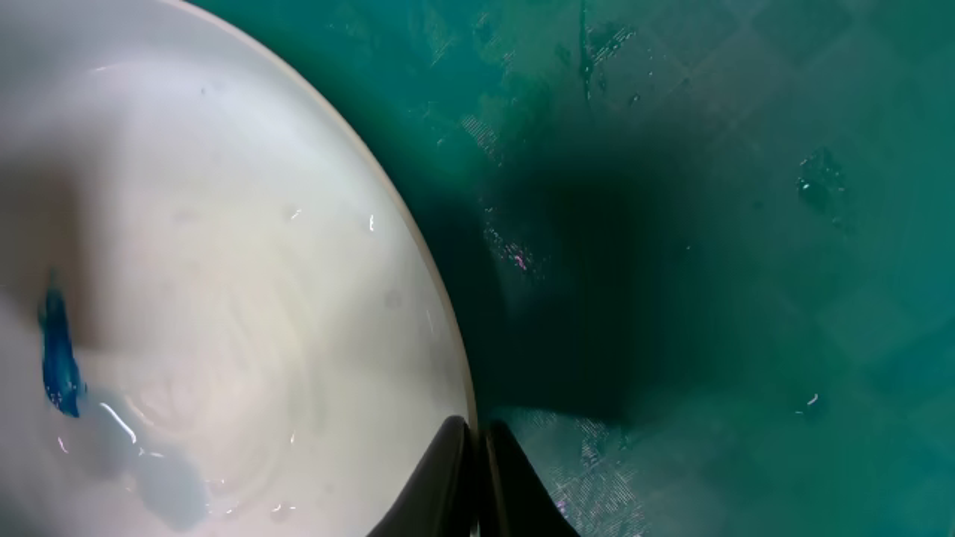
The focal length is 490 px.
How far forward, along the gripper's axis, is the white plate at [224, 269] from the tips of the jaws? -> Around 37 mm to go.
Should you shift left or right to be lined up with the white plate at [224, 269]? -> That's left.
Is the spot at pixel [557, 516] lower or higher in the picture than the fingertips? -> In the picture, the spot at pixel [557, 516] appears lower than the fingertips.
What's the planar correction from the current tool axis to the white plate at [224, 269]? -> You'd move 62 mm left and 21 mm up.
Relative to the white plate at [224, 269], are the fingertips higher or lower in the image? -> In the image, the fingertips appear lower than the white plate at [224, 269].
